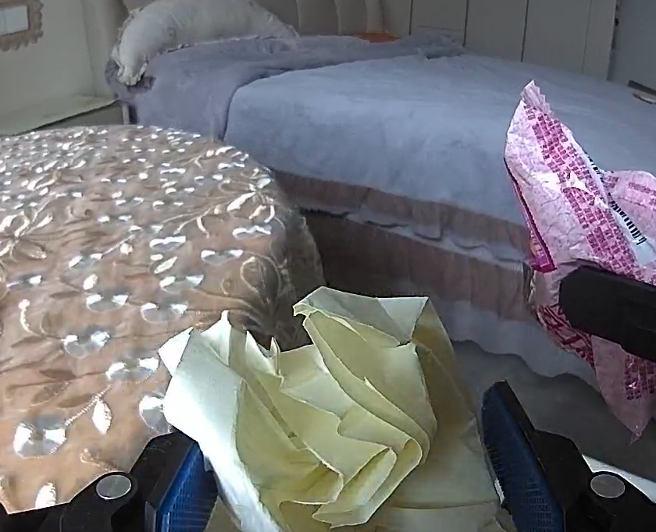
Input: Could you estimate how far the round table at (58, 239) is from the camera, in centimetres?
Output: about 30.7 cm
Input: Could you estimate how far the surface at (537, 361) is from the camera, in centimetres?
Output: about 92.7 cm
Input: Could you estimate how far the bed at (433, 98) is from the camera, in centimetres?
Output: about 99.4 cm
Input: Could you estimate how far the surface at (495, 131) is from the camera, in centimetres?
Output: about 82.9 cm
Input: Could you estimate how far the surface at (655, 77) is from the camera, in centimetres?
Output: about 309.4 cm
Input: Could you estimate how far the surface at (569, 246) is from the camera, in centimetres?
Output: about 11.5 cm
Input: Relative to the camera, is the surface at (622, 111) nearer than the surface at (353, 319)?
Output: no
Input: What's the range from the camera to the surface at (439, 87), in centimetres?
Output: about 115.3 cm
